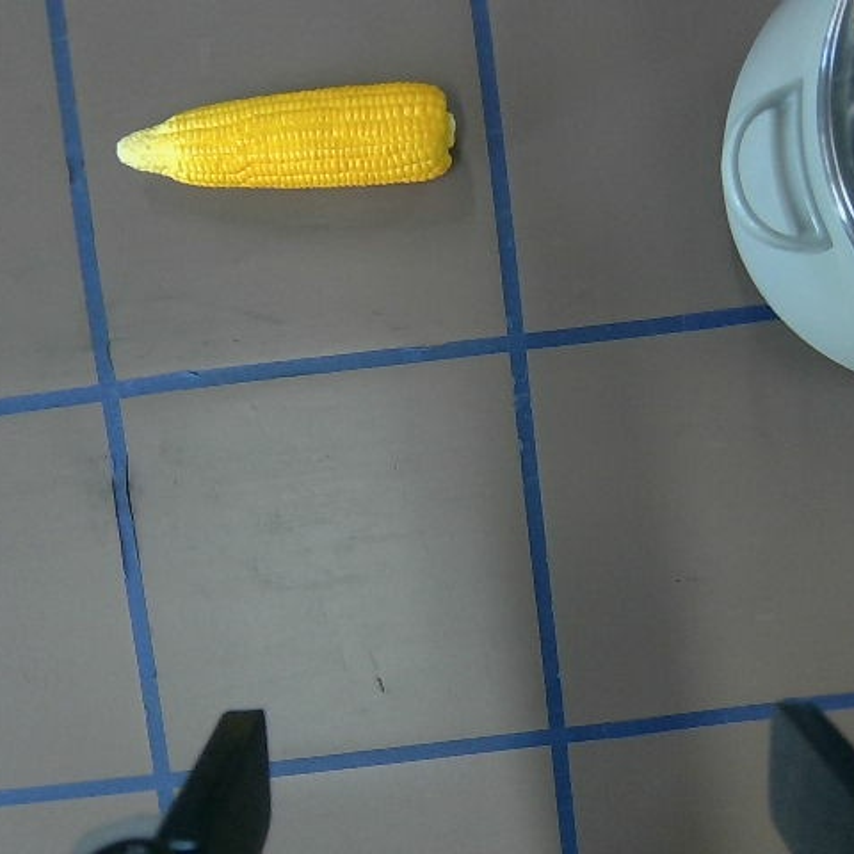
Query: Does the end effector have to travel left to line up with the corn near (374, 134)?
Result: Yes.
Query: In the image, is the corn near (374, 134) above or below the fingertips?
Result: The corn near (374, 134) appears above the fingertips in the image.
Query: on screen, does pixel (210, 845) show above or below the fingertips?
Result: In the picture, pixel (210, 845) is below the fingertips.
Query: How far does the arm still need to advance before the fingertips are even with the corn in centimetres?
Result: The forward offset of the corn from the gripper's fingertips along the gripper's pointing direction is 29.0 centimetres.
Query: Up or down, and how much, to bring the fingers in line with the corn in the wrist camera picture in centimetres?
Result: In the eye-in-hand camera, the up/down gap between the gripper's aim and the corn is 18.2 centimetres up.
